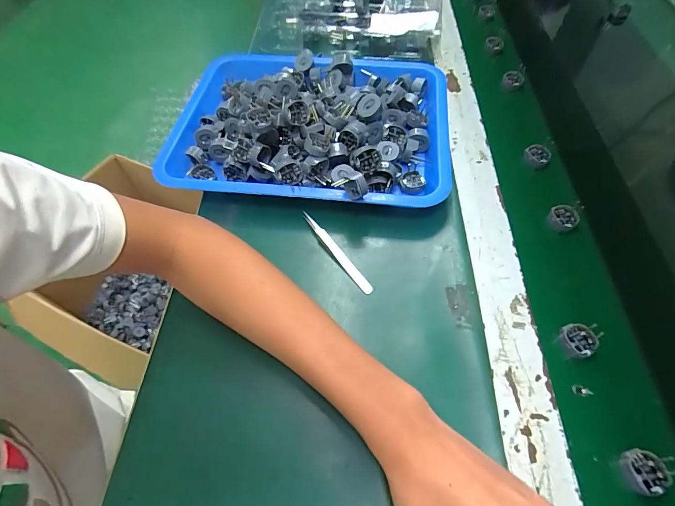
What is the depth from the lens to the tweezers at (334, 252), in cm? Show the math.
Edge pixels: (302, 212), (371, 293)
Physical size across the line of sight ~ 10.9 cm
Size in the image = sqrt((371 - 302)**2 + (293 - 212)**2) = 106 px
Focal length ~ 370 px
Distance from the camera = focal length * physical size / size in the image = 370 * 10.9 / 106 = 38.0 cm
